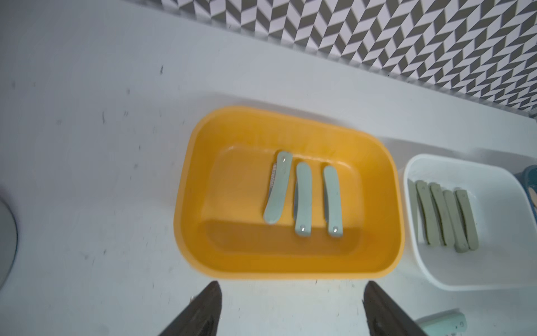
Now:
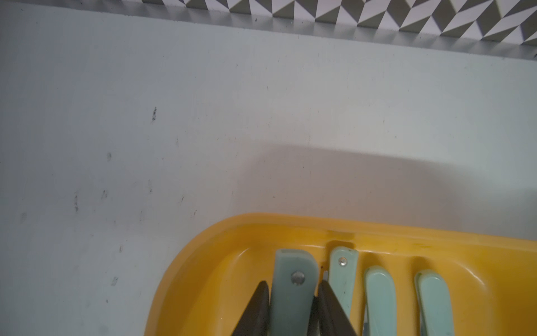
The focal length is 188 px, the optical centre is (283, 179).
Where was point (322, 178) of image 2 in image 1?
hidden
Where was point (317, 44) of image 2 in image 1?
[269, 48]
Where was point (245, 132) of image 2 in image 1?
[225, 90]
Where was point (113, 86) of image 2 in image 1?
[127, 50]
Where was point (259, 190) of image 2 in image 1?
hidden
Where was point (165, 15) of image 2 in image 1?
[165, 11]
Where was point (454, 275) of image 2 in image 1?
[342, 171]
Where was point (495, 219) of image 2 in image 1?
hidden
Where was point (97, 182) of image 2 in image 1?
[118, 109]
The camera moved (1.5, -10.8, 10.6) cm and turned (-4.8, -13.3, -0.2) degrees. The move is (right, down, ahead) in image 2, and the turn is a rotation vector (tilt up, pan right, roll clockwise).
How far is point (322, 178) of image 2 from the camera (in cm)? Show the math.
Same point in image 1: hidden, so can't triangulate
Depth ≈ 17.1 cm
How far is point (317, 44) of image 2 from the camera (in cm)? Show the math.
Same point in image 1: (269, 48)
Lens distortion: small, but non-square pixels can throw off triangulation
Depth ≈ 20.8 cm
